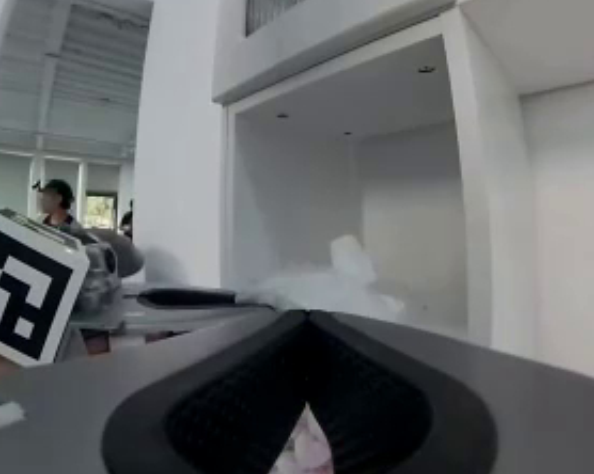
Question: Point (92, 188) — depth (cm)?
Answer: 458.4 cm, roughly.

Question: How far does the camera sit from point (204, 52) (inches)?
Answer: I'd say 36.4 in.

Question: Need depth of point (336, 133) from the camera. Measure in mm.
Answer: It's 456 mm away.

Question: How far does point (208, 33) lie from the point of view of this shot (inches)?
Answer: Looks like 35.6 in.

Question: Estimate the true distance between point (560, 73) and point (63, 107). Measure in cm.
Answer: I get 405.6 cm.

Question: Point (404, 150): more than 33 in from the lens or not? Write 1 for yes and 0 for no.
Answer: 0

